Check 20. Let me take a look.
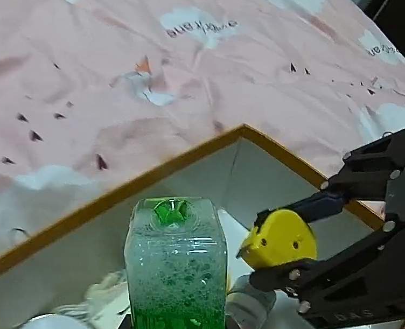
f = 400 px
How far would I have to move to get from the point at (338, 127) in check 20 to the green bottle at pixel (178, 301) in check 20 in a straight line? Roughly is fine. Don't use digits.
four hundred twelve millimetres
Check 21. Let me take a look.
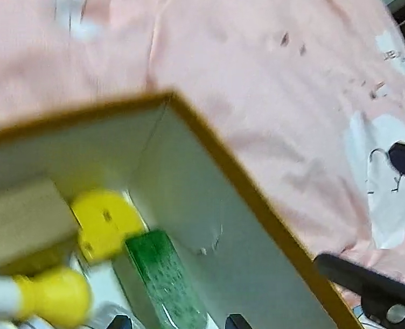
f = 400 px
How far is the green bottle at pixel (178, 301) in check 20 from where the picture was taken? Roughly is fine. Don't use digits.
one hundred eight millimetres
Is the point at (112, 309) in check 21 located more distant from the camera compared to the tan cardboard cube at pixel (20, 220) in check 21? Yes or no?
yes
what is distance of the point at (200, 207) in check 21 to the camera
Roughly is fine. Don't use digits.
two hundred fifty-one millimetres
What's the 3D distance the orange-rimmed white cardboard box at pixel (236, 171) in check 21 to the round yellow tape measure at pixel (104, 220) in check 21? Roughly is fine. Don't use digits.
one hundred two millimetres
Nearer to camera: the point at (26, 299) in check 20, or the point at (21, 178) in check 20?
the point at (26, 299) in check 20
